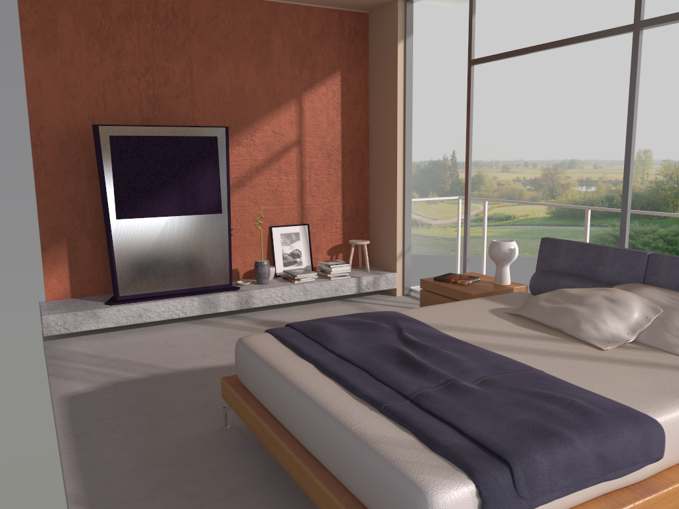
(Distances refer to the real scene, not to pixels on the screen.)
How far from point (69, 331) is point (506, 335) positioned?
12.1 feet

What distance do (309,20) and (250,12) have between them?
2.20 feet

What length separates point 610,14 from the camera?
20828mm

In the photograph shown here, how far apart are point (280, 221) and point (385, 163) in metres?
1.33

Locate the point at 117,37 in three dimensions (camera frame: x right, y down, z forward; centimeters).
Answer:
(-204, -200, 540)

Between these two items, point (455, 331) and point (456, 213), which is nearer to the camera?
point (455, 331)

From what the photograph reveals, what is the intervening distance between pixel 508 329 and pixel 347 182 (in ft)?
12.2

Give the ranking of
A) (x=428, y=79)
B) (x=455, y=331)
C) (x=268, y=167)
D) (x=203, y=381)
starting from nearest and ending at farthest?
(x=455, y=331), (x=203, y=381), (x=268, y=167), (x=428, y=79)

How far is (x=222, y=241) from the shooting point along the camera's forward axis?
567 centimetres

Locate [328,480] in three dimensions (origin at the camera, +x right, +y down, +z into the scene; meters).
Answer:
(-0.04, 0.88, 2.29)

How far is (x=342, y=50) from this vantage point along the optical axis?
6.50 m

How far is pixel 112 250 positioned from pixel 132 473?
8.92 ft

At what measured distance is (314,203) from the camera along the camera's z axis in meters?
6.60

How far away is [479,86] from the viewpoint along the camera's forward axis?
22.1m

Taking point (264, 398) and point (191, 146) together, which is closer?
point (264, 398)

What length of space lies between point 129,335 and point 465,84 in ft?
63.9

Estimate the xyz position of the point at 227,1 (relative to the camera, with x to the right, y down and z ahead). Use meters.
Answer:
(-1.11, -2.51, 5.83)

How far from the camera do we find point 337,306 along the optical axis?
619cm

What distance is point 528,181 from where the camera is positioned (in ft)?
73.1

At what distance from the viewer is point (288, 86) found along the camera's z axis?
626 cm

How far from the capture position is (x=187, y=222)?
5500 millimetres

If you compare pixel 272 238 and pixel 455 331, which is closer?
pixel 455 331

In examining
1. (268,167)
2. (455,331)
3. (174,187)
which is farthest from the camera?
(268,167)
